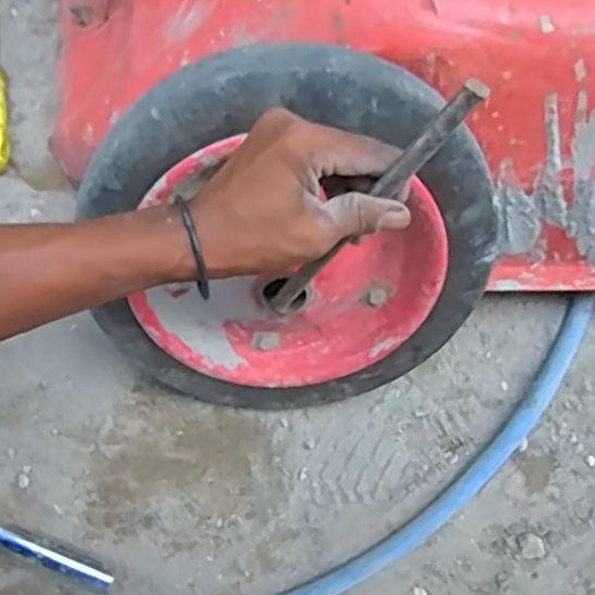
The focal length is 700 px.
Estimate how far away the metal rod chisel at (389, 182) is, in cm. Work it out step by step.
Endpoints: (484, 85), (269, 306)
Real size ≈ 17.9 cm
Size in pixels = sqrt((484 - 269)^2 + (306 - 85)^2) = 308 px
Depth = focal length * real size / size in pixels = 700 * 17.9 / 308 = 40.7 cm
